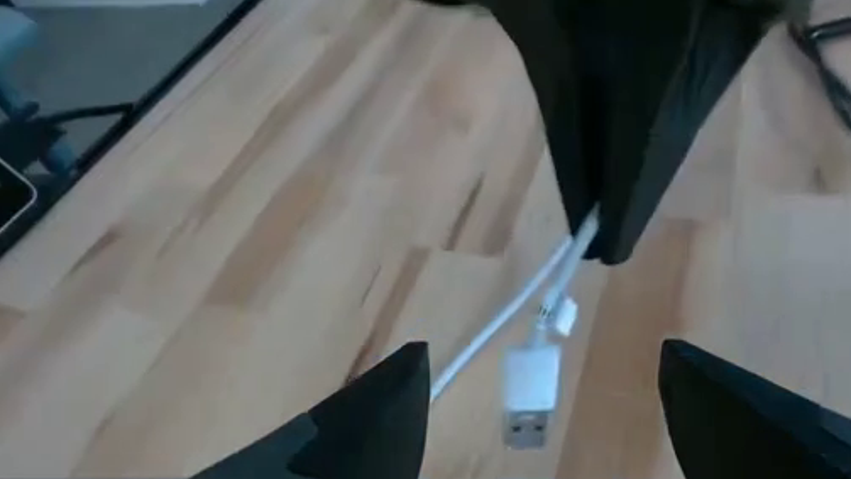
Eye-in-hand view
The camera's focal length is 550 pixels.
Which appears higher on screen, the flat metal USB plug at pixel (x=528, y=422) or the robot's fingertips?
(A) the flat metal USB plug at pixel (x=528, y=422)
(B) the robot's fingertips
(B)

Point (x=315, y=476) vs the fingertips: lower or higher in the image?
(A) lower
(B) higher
(A)

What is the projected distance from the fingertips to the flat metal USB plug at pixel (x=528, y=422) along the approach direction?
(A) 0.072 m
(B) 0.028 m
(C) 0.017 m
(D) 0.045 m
(B)

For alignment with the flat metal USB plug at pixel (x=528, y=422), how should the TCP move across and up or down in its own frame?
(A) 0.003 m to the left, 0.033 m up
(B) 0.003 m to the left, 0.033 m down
(B)

